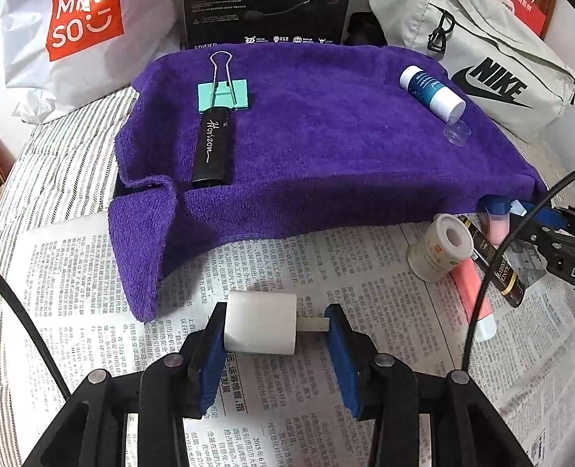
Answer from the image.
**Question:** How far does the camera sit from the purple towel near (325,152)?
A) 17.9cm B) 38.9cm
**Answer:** A) 17.9cm

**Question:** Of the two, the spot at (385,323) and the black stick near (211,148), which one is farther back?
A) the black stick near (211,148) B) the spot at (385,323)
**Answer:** A) the black stick near (211,148)

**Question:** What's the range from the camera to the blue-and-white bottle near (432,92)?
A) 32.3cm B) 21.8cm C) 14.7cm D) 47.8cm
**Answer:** B) 21.8cm

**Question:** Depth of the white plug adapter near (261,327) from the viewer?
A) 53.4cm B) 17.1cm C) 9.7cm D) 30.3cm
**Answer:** C) 9.7cm

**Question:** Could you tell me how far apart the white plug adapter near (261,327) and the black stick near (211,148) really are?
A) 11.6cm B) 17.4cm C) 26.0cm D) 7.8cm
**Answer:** A) 11.6cm

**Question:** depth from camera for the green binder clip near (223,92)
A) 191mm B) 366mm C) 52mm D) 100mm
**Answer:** A) 191mm

